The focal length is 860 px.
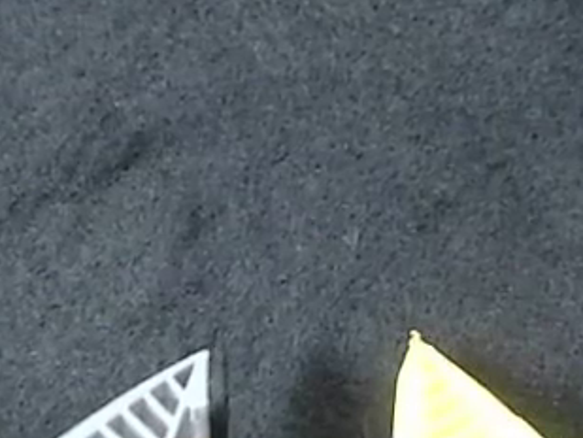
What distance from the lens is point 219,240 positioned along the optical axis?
14.4 centimetres

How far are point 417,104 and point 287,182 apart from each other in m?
0.025

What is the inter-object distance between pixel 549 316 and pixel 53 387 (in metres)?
0.083

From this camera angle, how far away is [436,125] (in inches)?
5.52

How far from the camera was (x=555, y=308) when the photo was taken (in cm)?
13.4

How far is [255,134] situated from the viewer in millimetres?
145

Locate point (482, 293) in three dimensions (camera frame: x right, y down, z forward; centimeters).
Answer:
(3.0, 1.2, 13.6)

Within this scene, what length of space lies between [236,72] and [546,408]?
0.074 metres

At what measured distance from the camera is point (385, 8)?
14.5 centimetres

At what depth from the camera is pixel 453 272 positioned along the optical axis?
137 millimetres

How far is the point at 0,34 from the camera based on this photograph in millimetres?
157

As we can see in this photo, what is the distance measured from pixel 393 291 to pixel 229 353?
0.029 metres

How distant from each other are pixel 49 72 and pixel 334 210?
0.058 meters

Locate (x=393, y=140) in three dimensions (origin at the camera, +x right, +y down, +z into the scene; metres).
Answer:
(0.017, -0.013, 0.141)

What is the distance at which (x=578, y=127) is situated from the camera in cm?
13.7

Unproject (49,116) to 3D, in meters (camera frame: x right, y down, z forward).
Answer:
(-0.043, -0.018, 0.153)

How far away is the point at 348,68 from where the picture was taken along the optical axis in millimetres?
144
